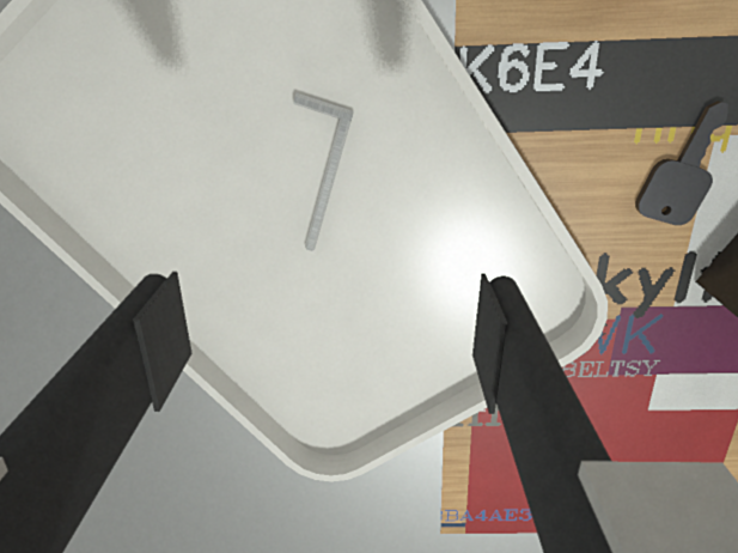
Please report the distance between the lens and the hex key at (333,158). Tell me briefly.

Roughly 7.8 inches.

In this picture, how far from the camera is the tray at (233,188)? Tell me briefly.

That's 8.3 inches.

How far away from the viewer does the spot at (302,534) sit? Tell me briefly.

The spot at (302,534) sits about 12.0 inches away.

What's the z-distance of the spot at (323,149) from the camera? Tell me briefly.

Roughly 7.9 inches from the viewpoint.

In this picture, how far from the camera is the spot at (672,198)? Tell me briefly.

Roughly 8.1 inches.

What's the depth to the spot at (414,433)? Tell me briefly.

Roughly 9.8 inches from the viewpoint.

